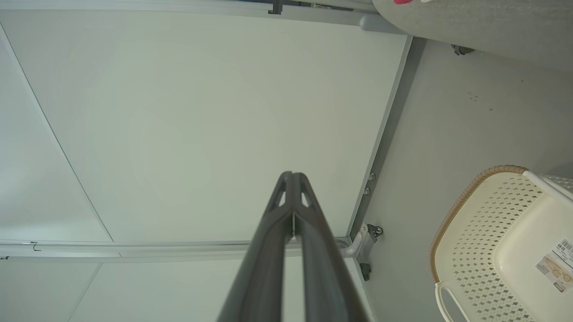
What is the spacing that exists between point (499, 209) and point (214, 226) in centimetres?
105.6

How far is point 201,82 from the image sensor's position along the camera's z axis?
27.82 inches

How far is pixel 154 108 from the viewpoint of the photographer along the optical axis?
73.8 cm

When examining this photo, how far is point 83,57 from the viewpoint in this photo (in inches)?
24.66

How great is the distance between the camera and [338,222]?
113.5 centimetres

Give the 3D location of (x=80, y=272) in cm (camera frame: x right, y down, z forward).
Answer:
(-97.2, 44.7, 95.6)

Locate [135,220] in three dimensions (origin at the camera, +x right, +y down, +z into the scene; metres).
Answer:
(-0.741, 0.210, 1.027)

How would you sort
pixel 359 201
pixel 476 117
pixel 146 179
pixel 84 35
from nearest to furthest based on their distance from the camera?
pixel 476 117
pixel 84 35
pixel 146 179
pixel 359 201

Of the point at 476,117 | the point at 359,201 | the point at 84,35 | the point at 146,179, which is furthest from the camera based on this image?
the point at 359,201

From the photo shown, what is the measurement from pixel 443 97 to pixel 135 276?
1.39m

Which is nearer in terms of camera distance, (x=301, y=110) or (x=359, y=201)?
(x=301, y=110)

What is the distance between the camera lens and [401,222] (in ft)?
2.73

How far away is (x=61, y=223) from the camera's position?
38.72 inches

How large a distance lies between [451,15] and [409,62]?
2.021ft

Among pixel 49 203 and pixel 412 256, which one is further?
pixel 49 203

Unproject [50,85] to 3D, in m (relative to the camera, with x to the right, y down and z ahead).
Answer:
(-0.777, -0.299, 0.656)

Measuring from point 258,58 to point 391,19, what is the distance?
0.42 metres

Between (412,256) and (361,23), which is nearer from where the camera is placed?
(361,23)

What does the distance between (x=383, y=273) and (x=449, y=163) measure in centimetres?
57.3

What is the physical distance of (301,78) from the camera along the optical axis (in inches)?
28.42

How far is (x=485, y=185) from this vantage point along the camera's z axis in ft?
1.22

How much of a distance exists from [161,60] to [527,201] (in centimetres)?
98.0

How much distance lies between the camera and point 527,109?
418mm
